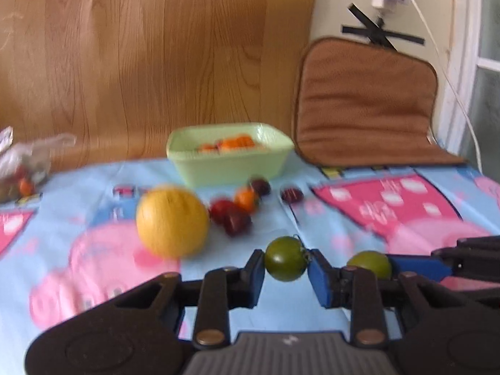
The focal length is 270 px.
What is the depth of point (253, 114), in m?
0.511
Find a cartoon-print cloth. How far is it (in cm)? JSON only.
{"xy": [70, 250], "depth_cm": 20.6}
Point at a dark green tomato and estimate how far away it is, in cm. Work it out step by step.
Location: (286, 262)
Opposite edges: (286, 236), (286, 281)
Size in the image = 281 - 236 = 45 px
Actual size ≈ 2.4 cm
Depth = focal length × actual size / size in the image = 270 × 2.4 / 45 = 14.4 cm
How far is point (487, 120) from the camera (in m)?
0.518
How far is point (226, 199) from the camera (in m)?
0.273
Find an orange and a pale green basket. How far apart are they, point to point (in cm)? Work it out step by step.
Orange: at (246, 198), depth ≈ 28.2 cm
Pale green basket: at (213, 168), depth ≈ 32.7 cm
Difference across the image ≈ 6.0 cm
Depth difference = 32.7 - 28.2 = 4.5 cm
Total distance = √(difference across the image² + depth difference²) = √(6.0² + 4.5²) = 7.5 cm
